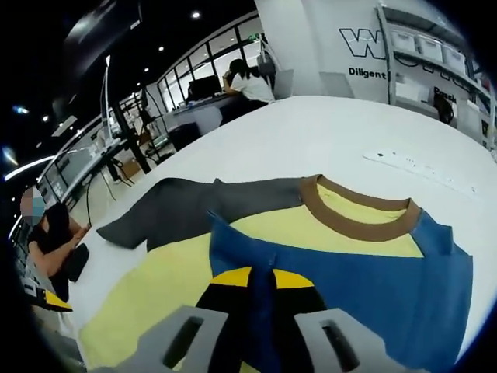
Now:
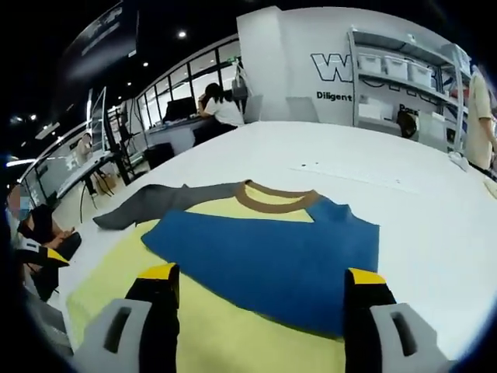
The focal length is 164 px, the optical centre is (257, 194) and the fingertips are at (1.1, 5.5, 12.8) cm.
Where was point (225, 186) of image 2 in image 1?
[283, 184]
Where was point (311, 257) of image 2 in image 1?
[431, 319]
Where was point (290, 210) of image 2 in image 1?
[391, 235]
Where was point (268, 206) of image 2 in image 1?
[359, 226]
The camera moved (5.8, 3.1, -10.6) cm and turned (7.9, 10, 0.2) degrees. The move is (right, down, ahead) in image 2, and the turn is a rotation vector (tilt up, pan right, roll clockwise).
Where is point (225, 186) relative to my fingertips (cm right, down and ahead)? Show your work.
Match in image 1: (283, 184)
Lens distortion: small
Without the rotation = (283, 184) rotated by (-7.9, -10, -0.2) degrees = (254, 207)
Disparity in x = 254 − 225 = 29 px
Pixels from centre = 254 − 257 = -3 px
Depth = (focal length × move right − pixels from centre × move ahead) ÷ disparity = (164 × 5.8 − (-3) × (-10.6)) ÷ 29 = (951.2 − 31.8) ÷ 29 = 919.4 ÷ 29 = 31.7 cm
Right of the camera = (x − centre x) × depth ÷ focal length = (225 − 257) × 31.7 ÷ 164 = -6.2 cm
Down from the camera = (y − centre y) × depth ÷ focal length = (186 − 194) × 31.7 ÷ 164 = -1.5 cm
From the fingertips = (right, down, depth) − fingertips = (-6.2, -1.5, 31.7) − (1.1, 5.5, 12.8) = (-7.3, -7.0, 18.9) cm
If I closed now, would that point be between the fingertips? no
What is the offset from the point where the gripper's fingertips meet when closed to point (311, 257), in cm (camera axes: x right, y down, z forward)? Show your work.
Match in image 1: (431, 319)
Lens distortion: too large to triangulate
Estimated depth ≈ 15.8 cm
Right of the camera ≈ 5.8 cm
Down from the camera ≈ 6.7 cm
From the fingertips = (right, down, depth) − fingertips = (5.8, 6.7, 15.8) − (1.1, 5.5, 12.8) = (4.7, 1.2, 3.0) cm
If I closed now, would that point be between the fingertips? no
